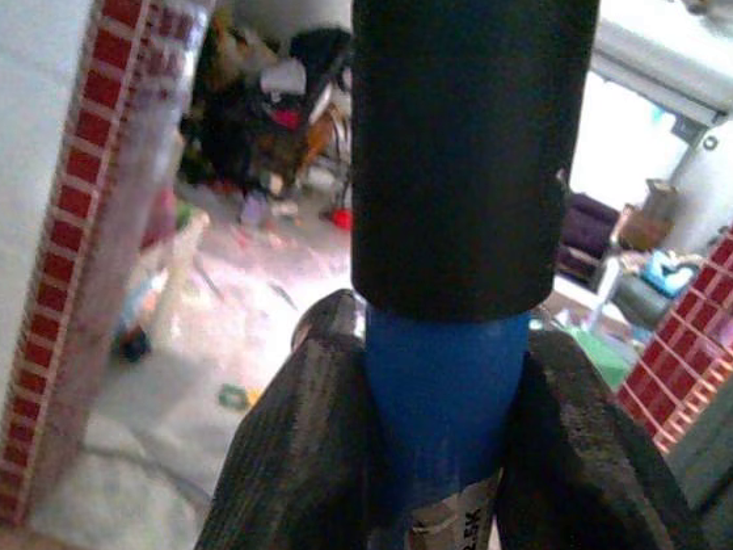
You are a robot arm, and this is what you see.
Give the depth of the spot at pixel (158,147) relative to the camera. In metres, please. around 0.725 m
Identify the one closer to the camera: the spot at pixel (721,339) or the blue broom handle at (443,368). the blue broom handle at (443,368)
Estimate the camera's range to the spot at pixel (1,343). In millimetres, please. around 726 mm
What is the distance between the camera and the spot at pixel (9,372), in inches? around 29.1 in
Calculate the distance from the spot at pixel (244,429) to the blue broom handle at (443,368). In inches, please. around 1.0 in
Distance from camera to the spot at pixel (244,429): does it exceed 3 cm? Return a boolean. true
